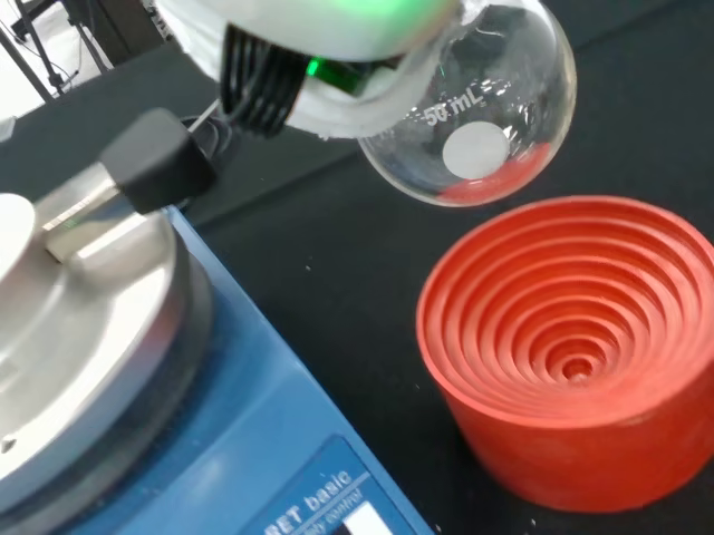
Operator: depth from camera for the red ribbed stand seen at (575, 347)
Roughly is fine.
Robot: 0.25 m
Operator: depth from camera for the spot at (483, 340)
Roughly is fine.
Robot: 0.24 m
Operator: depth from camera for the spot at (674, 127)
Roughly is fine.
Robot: 0.33 m
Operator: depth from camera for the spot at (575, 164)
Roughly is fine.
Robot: 0.34 m
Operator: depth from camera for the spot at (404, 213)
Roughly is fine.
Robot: 0.36 m
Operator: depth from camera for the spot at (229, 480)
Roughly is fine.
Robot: 0.20 m
